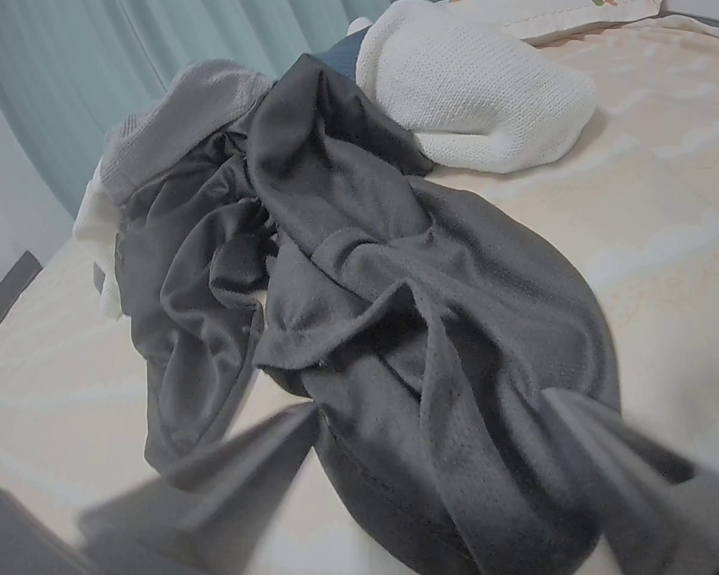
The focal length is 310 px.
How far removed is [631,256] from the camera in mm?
94

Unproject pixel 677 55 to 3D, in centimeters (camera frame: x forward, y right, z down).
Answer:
(17.1, 34.5, -25.3)

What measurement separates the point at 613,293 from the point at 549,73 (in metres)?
0.133

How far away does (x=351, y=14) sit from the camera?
1024mm

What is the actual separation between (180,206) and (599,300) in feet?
0.874

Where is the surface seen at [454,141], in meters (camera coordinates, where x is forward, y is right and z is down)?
(0.167, 0.054, -0.087)

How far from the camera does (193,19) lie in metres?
1.080

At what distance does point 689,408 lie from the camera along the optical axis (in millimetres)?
57

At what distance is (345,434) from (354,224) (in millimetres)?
85

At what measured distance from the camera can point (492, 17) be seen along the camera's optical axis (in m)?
0.337

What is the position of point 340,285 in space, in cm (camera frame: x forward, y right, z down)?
(12.0, -0.7, -0.1)

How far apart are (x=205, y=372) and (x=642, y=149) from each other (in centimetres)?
27.3

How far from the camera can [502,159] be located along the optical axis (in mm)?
155

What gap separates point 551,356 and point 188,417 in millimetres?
160

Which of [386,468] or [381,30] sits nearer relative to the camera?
[386,468]

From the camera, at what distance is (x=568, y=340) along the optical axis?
0.086 metres

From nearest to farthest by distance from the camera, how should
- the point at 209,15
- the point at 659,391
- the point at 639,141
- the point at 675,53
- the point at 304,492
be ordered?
the point at 659,391 < the point at 304,492 < the point at 639,141 < the point at 675,53 < the point at 209,15

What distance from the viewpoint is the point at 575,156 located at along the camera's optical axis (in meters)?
0.146

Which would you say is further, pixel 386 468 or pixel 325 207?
pixel 325 207

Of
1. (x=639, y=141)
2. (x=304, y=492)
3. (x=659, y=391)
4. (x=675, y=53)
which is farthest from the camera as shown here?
(x=675, y=53)

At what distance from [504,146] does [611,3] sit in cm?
47.0

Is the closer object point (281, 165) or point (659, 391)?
point (659, 391)

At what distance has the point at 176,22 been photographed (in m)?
1.092
